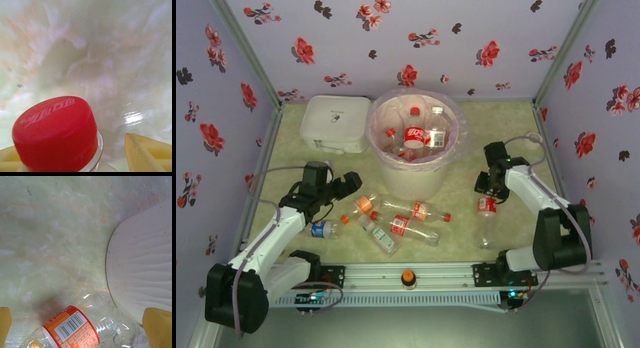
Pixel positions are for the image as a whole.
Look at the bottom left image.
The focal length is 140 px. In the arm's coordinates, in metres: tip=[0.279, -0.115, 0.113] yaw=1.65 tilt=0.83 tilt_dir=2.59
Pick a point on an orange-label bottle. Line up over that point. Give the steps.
Orange-label bottle: pixel (71, 330)
Going straight down, the gripper lands at: (34, 293)
Error right in the picture ≈ 0.024 m
Error up in the picture ≈ -0.033 m
Picture right, in the arm's axes = (cos(yaw), sin(yaw)) = (cos(1.65), sin(1.65)) = (-0.079, 0.997)
Picture up, in the arm's axes = (-sin(yaw), cos(yaw)) = (-0.997, -0.079)
Move = error right × picture right + error up × picture up = 0.024 × (-0.079, 0.997) + (-0.033) × (-0.997, -0.079) = (0.031, 0.027) m
New position = tip + move = (0.279, -0.115) + (0.031, 0.027) = (0.310, -0.088) m
Length of the move = √(0.031² + 0.027²) = 0.041 m
Lined up before moving (within 0.02 m)? 0.041 ≥ 0.02, so no
